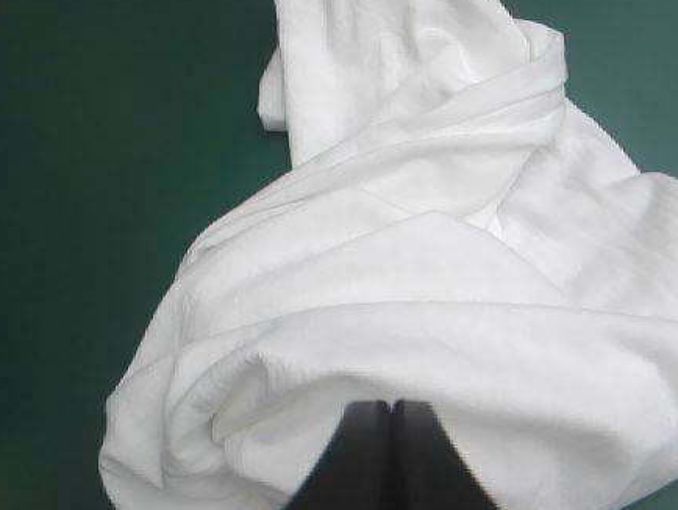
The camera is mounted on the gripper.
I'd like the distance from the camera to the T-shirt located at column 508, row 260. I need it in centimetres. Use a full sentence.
From the lens, the T-shirt located at column 508, row 260 is about 30.0 centimetres away.

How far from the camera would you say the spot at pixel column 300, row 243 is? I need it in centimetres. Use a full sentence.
The z-distance from the camera to the spot at pixel column 300, row 243 is 31.7 centimetres.

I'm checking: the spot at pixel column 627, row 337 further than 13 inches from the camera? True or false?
False.

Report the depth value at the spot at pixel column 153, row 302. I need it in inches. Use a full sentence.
Relative to the camera, the spot at pixel column 153, row 302 sits at a depth of 13.1 inches.

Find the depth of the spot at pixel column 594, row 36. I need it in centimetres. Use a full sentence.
Seen from the camera, the spot at pixel column 594, row 36 lies at a depth of 35.7 centimetres.

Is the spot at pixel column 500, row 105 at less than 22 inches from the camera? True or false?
True.

